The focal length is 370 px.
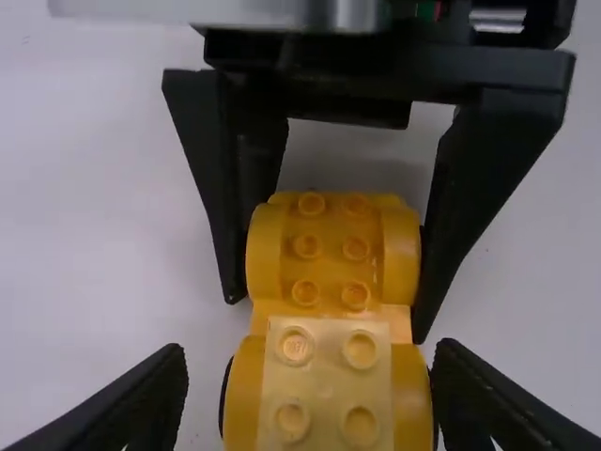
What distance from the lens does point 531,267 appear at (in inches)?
5.69

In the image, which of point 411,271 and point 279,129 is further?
point 279,129

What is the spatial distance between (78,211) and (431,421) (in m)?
0.17

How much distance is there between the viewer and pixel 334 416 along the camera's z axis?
0.09 meters

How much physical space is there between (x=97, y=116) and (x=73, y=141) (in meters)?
0.02

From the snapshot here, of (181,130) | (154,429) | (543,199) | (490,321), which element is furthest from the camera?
(543,199)

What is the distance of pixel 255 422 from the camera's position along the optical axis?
3.63 inches

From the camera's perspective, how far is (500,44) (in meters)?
0.09

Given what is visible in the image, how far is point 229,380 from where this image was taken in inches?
3.84

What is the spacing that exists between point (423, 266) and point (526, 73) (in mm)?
56

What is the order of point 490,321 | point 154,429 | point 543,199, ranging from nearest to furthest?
1. point 154,429
2. point 490,321
3. point 543,199

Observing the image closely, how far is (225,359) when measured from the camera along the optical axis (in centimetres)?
13.4

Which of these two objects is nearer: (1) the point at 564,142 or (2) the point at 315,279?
(2) the point at 315,279

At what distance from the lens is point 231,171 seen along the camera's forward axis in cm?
11.2

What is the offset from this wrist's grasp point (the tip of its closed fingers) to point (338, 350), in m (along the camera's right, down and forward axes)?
(0.007, -0.003, 0.000)

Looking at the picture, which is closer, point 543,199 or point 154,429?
point 154,429

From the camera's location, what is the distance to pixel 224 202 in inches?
4.52

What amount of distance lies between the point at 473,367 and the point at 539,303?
83mm

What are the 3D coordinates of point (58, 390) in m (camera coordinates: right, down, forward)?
(-0.091, 0.059, 0.132)

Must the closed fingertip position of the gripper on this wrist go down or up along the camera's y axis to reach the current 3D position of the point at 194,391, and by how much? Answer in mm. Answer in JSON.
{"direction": "down", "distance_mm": 23}

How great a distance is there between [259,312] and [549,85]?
98 mm

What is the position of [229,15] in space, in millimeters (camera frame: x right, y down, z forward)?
(-13, -34, 58)

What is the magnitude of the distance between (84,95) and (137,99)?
3.3 cm

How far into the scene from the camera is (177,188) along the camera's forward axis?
17.2cm

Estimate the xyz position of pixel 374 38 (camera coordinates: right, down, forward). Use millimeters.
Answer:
(16, -47, 89)

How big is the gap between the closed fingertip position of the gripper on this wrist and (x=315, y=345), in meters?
0.004

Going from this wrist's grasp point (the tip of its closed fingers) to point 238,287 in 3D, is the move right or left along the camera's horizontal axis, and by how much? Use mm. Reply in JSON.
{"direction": "left", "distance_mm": 26}
